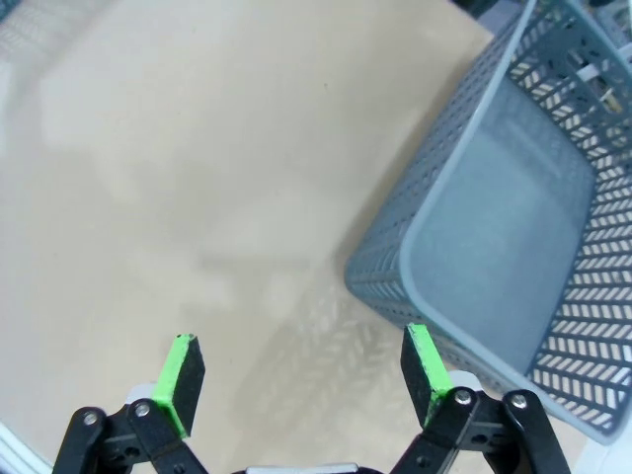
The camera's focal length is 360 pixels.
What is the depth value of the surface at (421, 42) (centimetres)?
~30 cm.
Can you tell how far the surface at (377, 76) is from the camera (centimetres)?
~28 cm.
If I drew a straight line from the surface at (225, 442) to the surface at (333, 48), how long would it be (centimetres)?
~33 cm.
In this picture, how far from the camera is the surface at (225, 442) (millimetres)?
~229 mm.
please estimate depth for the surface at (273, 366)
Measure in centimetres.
~24 cm.
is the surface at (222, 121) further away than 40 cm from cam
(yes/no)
No.
